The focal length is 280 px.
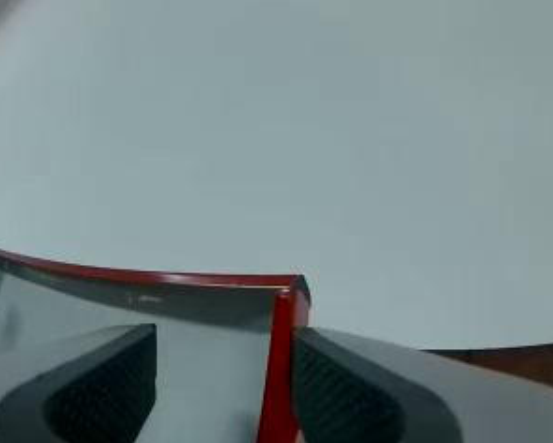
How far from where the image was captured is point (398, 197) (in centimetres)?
17.8

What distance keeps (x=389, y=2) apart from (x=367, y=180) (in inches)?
6.81

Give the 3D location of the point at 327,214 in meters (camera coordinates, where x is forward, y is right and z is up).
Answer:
(0.190, 0.034, 0.005)

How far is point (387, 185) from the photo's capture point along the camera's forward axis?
0.595 ft

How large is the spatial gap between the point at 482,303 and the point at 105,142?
372mm

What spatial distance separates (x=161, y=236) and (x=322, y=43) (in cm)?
21.8

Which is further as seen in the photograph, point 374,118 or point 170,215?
point 170,215

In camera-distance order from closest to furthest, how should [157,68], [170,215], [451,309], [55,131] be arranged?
1. [451,309]
2. [170,215]
3. [157,68]
4. [55,131]

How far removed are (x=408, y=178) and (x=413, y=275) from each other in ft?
0.20

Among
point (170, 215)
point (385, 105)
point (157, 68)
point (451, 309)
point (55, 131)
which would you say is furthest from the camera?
point (55, 131)

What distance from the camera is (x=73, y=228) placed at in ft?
0.89

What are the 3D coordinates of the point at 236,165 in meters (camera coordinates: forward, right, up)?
(0.219, -0.031, 0.044)

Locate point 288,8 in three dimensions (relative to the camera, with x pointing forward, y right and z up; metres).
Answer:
(0.235, 0.019, 0.210)

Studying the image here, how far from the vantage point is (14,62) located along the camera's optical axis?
20.61 inches

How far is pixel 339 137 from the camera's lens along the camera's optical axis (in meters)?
0.20

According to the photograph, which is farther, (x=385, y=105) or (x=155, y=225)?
(x=155, y=225)

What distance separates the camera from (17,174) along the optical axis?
1.163ft

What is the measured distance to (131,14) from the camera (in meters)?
0.34

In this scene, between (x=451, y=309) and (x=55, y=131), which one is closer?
(x=451, y=309)

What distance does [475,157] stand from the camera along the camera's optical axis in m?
0.17

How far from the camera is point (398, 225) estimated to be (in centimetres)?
17.5

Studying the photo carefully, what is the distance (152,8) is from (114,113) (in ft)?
0.63

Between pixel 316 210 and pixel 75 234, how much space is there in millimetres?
261
